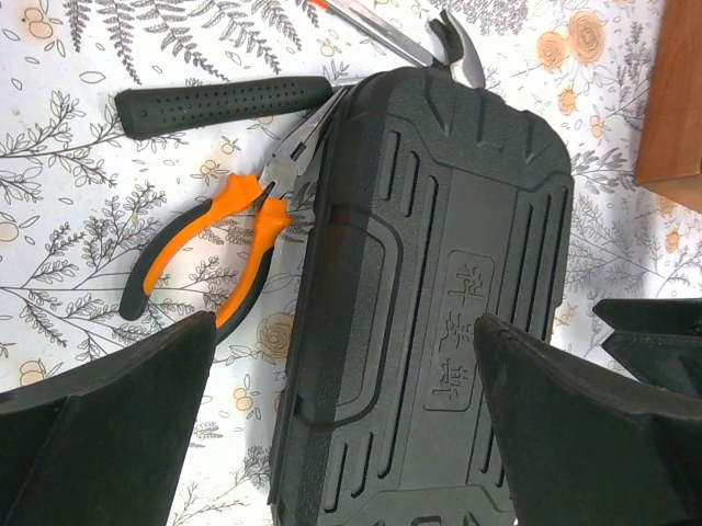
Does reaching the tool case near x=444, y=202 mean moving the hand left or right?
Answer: right
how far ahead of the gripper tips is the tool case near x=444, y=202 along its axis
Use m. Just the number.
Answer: 0.072
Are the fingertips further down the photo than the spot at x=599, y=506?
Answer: no
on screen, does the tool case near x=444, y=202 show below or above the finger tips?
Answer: above
